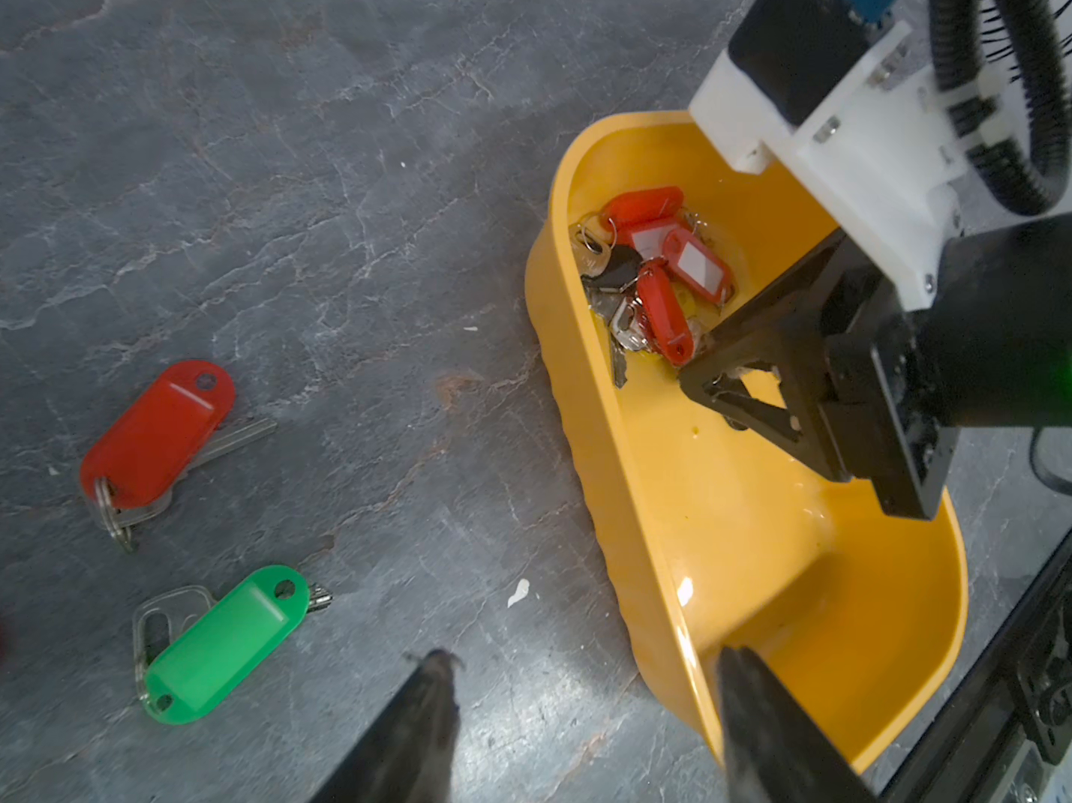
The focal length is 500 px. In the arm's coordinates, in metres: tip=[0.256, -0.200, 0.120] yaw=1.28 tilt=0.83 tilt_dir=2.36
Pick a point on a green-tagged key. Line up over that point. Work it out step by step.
Green-tagged key: at (214, 653)
Going straight down, the gripper lands at: (450, 591)
Gap right in the image ≈ -0.073 m
Gap up in the image ≈ -0.012 m
Image right, in the arm's axes = (cos(yaw), sin(yaw)) = (cos(1.28), sin(1.28)) = (0.287, 0.958)
Image up, in the arm's axes = (-sin(yaw), cos(yaw)) = (-0.958, 0.287)
Move = gap right × image right + gap up × image up = -0.073 × (0.287, 0.958) + (-0.012) × (-0.958, 0.287) = (-0.009, -0.073) m
Goal = tip + move = (0.256, -0.200) + (-0.009, -0.073) = (0.247, -0.273) m
Distance to move = √((-0.009)² + (-0.073)²) = 0.074 m
Lined up already (within 0.02 m)? 0.074 ≥ 0.02, so no
